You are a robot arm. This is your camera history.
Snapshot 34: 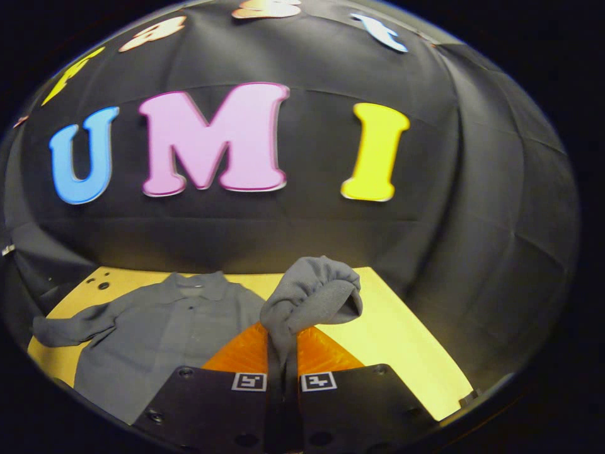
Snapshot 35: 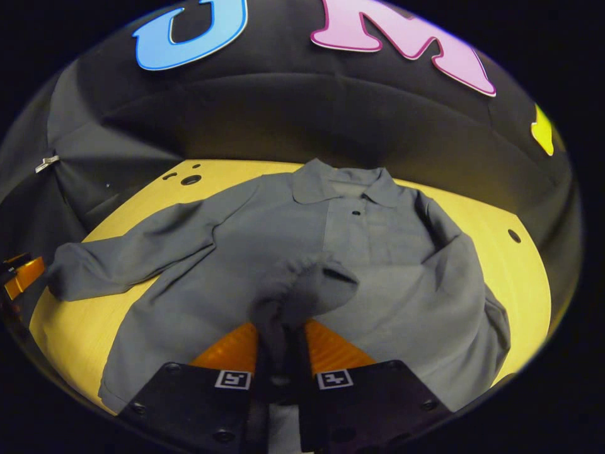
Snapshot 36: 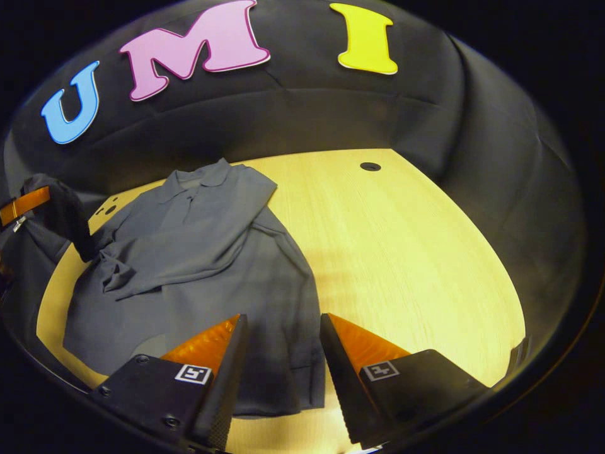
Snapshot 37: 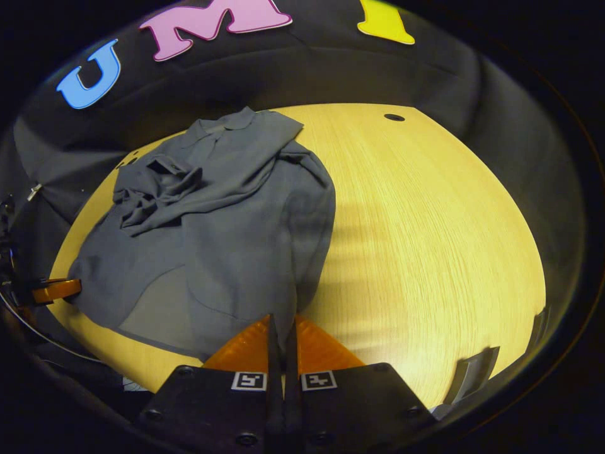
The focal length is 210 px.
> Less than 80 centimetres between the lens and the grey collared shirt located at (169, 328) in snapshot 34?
Yes.
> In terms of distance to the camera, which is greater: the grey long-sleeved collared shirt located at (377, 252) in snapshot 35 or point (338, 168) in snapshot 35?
In terms of distance to the camera, between the grey long-sleeved collared shirt located at (377, 252) in snapshot 35 and point (338, 168) in snapshot 35 the larger belongs to point (338, 168) in snapshot 35.
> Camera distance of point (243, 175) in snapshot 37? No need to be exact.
The depth at point (243, 175) in snapshot 37 is 27 centimetres.
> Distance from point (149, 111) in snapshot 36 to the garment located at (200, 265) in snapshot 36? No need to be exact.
The distance from the garment located at (200, 265) in snapshot 36 to point (149, 111) in snapshot 36 is 50 centimetres.
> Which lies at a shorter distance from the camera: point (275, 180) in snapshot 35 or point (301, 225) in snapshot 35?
In the comparison between point (275, 180) in snapshot 35 and point (301, 225) in snapshot 35, the closer to the camera is point (301, 225) in snapshot 35.
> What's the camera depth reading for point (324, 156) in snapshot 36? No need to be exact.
From the lens, point (324, 156) in snapshot 36 is about 55 centimetres away.
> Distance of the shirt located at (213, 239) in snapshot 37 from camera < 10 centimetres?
No.
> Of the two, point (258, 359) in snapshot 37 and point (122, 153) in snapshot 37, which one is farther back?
Between point (258, 359) in snapshot 37 and point (122, 153) in snapshot 37, the one lying at greater depth is point (122, 153) in snapshot 37.
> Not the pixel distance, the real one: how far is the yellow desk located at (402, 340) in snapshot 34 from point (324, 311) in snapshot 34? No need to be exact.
The yellow desk located at (402, 340) in snapshot 34 and point (324, 311) in snapshot 34 are 42 centimetres apart.
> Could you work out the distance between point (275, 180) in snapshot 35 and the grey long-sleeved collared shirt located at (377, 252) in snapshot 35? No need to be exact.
The grey long-sleeved collared shirt located at (377, 252) in snapshot 35 lies at a distance from point (275, 180) in snapshot 35 of about 24 centimetres.
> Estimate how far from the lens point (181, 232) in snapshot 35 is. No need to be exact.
Measured from the camera, point (181, 232) in snapshot 35 is 26 centimetres away.
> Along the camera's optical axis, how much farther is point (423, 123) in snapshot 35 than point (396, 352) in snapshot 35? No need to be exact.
Along the optical axis, point (423, 123) in snapshot 35 lies beyond point (396, 352) in snapshot 35 by 15 centimetres.
